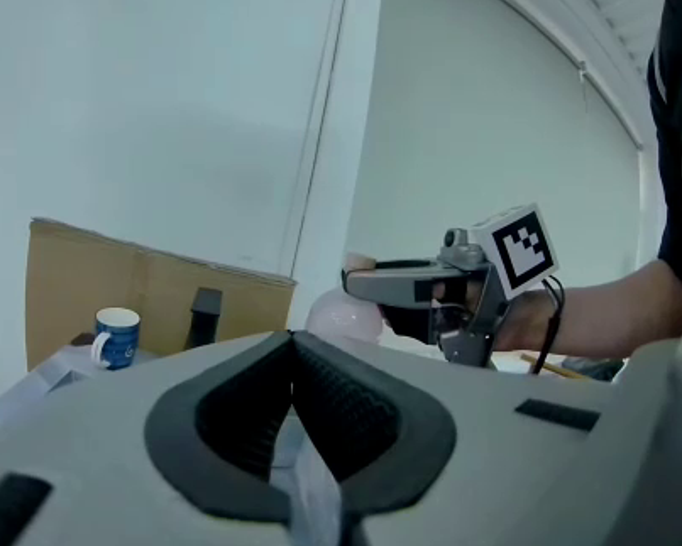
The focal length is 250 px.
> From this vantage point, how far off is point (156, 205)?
approx. 41.5 centimeters
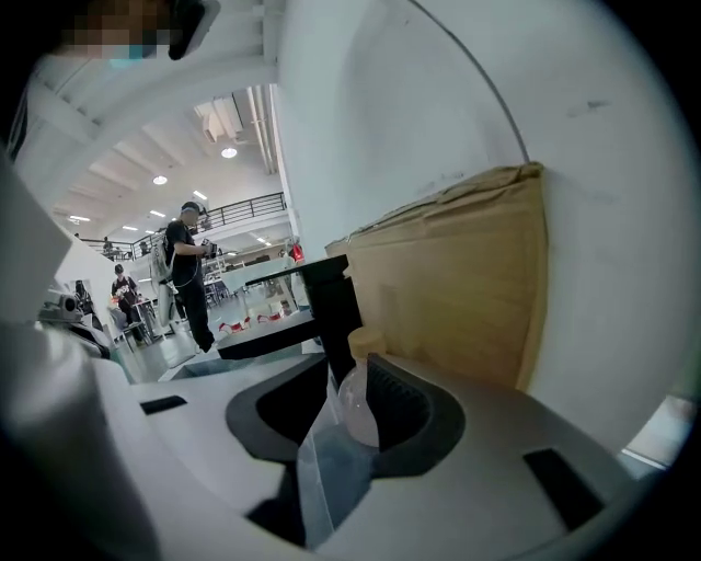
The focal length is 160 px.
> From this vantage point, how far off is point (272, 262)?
approx. 124.2 centimeters
